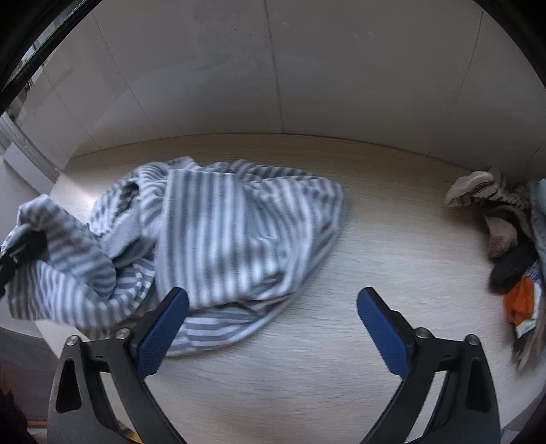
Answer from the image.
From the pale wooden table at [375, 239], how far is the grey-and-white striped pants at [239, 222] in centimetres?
Close to 12.0 centimetres.

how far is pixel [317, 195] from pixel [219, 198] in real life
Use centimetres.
Straight line: 7.4 centimetres.

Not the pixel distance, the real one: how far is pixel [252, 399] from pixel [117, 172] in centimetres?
Best guess: 33.8 centimetres.

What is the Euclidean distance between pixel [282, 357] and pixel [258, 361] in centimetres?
Straight line: 1.9 centimetres.

